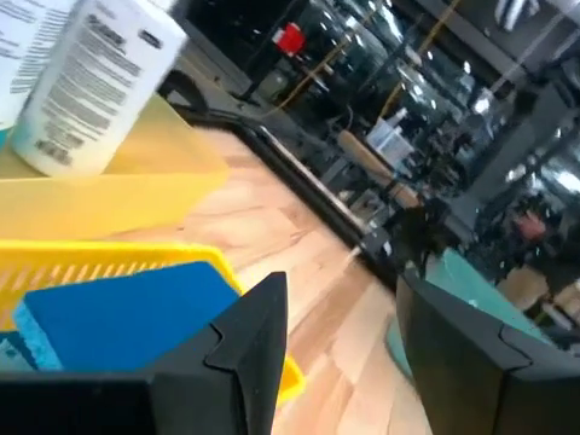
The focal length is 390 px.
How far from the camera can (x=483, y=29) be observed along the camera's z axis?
404.4cm

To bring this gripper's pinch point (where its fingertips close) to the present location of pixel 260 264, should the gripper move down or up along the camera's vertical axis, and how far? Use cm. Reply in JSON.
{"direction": "down", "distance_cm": 3.1}

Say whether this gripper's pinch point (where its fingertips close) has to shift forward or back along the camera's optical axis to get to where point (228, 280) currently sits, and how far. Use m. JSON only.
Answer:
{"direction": "forward", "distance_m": 0.156}

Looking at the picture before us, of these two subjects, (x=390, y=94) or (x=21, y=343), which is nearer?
(x=21, y=343)

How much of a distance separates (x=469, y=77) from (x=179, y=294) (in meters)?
4.71

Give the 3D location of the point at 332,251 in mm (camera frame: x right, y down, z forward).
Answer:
(67, 53, 603)

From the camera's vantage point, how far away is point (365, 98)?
4.42m

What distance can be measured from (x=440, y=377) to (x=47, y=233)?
250 mm

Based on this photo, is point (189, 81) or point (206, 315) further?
point (189, 81)

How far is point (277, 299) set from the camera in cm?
8.6

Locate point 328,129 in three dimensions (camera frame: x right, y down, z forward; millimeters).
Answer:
(451, -1029, 4602)

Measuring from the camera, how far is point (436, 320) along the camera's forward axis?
3.06 inches

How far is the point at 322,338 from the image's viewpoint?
0.40 m

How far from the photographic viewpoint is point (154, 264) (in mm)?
243

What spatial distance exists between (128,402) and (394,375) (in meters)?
0.45

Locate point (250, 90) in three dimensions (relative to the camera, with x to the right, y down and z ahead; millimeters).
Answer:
(-471, -1543, 4785)

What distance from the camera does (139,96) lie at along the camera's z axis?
29.3 centimetres

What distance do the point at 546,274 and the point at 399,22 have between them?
3.62 metres

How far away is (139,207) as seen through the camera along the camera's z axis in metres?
0.30

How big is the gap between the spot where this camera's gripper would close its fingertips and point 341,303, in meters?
0.39

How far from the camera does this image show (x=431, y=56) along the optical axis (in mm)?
4236

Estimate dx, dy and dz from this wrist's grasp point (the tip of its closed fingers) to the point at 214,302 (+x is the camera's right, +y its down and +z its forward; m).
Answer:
(-0.058, 0.027, 0.110)

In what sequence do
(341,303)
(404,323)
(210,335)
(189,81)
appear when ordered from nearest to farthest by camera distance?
(210,335) → (404,323) → (341,303) → (189,81)

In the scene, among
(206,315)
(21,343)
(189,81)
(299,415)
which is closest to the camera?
(21,343)

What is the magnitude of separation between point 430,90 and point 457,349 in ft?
15.40

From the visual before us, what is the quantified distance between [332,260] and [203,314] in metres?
0.39

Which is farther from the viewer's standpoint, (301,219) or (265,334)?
(301,219)
